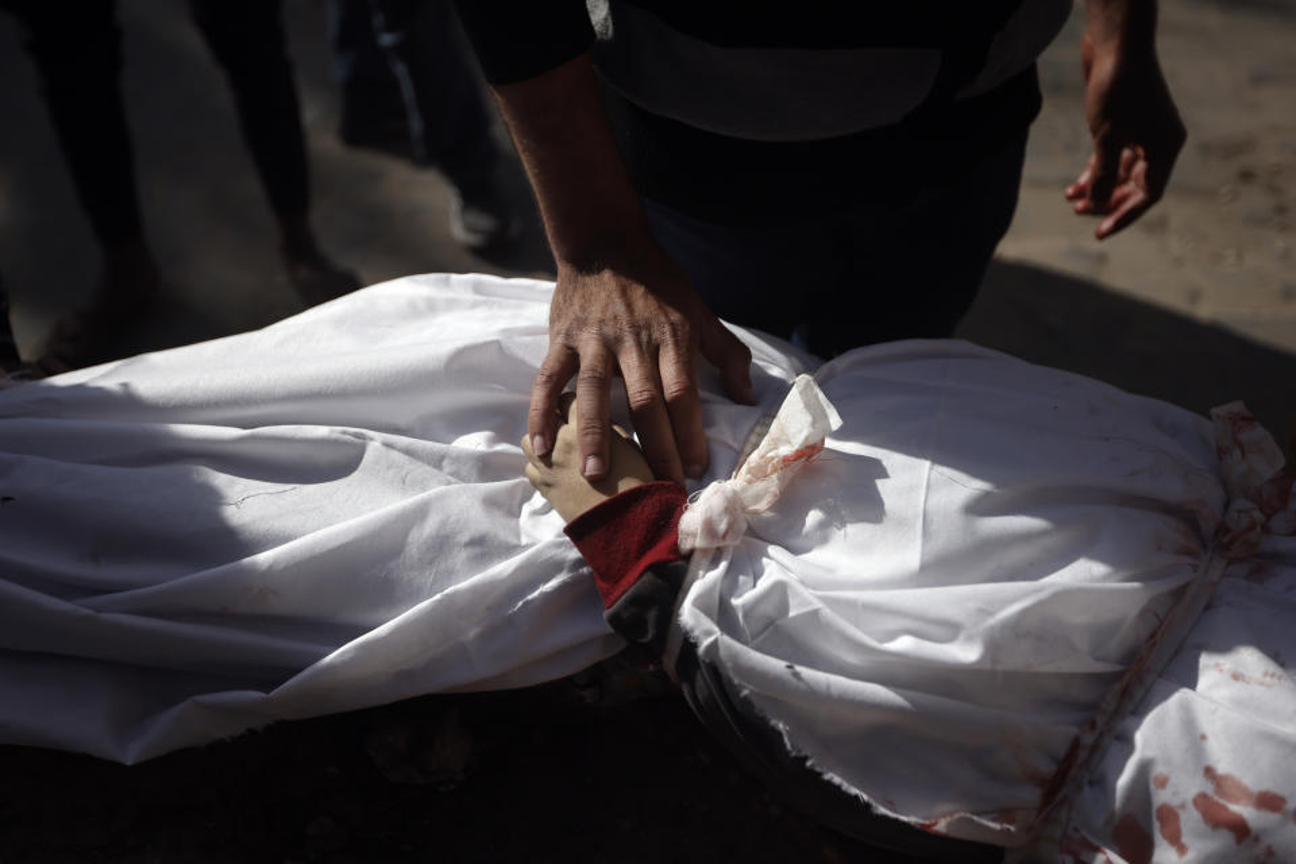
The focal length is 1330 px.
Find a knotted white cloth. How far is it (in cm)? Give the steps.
Pixel: (760, 470)
Endpoints: (686, 554), (826, 397)
Size in the image = sqrt((826 - 686)**2 + (554 - 397)**2) = 210 px
Physical size ~ 16.0 cm
Distance = focal length * physical size / size in the image = 1330 * 16.0 / 210 = 101.3 cm
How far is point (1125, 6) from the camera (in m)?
1.215
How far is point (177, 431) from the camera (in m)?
1.090
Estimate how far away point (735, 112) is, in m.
1.074
